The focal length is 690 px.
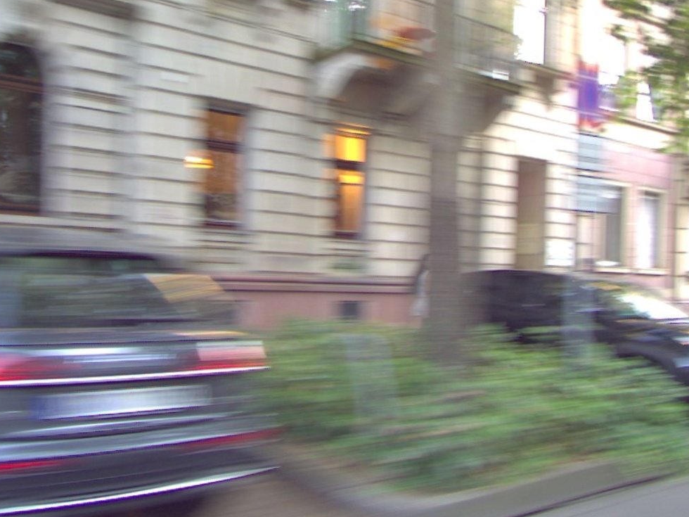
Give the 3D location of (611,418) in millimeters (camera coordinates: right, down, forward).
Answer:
(2078, 1208, 5650)

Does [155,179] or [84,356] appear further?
[155,179]

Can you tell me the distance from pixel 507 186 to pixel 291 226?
6.92 metres

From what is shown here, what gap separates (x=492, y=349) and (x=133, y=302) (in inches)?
187

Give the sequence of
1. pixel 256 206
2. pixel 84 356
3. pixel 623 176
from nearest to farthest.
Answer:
1. pixel 84 356
2. pixel 256 206
3. pixel 623 176

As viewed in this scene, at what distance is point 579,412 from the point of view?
531 cm

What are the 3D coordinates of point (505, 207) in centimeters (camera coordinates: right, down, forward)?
(328, -99, 1473)

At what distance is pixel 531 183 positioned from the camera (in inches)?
626

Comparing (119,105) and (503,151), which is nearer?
(119,105)

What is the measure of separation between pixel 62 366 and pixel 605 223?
678 inches

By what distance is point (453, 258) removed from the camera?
5.40 meters

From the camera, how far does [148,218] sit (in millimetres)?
9660

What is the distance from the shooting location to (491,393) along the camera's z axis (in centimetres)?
481

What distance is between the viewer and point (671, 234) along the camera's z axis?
63.0 feet

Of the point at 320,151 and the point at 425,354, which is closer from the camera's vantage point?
the point at 425,354

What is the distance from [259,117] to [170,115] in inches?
60.1

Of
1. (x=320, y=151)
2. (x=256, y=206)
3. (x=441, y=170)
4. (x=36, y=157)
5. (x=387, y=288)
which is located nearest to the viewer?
(x=441, y=170)

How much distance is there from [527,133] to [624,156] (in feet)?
13.0

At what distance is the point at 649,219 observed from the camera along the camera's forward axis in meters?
18.9

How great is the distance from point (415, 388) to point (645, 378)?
2135 mm

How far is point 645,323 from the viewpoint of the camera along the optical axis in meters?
7.55

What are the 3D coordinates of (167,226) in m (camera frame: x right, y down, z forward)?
(-2.58, -0.45, 9.85)

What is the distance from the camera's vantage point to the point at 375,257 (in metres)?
12.6
